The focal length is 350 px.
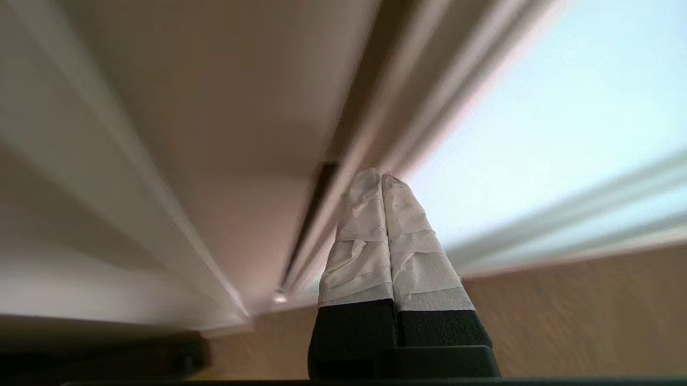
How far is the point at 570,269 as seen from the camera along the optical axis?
1010 mm

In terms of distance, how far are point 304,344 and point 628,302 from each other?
0.948 m

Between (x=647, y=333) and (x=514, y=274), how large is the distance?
427 mm

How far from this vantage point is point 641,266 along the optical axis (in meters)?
1.067

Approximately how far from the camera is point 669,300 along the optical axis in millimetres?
1048

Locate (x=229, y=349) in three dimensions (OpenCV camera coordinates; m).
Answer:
(-0.247, 0.328, 0.747)

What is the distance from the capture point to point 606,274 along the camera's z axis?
1.029m

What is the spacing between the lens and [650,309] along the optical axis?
1.019 metres

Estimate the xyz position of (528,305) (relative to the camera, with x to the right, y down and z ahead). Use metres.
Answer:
(0.499, 0.292, 0.942)

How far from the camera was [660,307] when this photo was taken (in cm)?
103.1

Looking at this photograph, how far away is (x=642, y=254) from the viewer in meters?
1.086

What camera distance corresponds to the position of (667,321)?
1019mm

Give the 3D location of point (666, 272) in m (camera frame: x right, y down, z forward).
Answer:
(1.007, 0.233, 1.085)

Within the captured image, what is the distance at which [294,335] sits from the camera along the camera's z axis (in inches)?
30.97
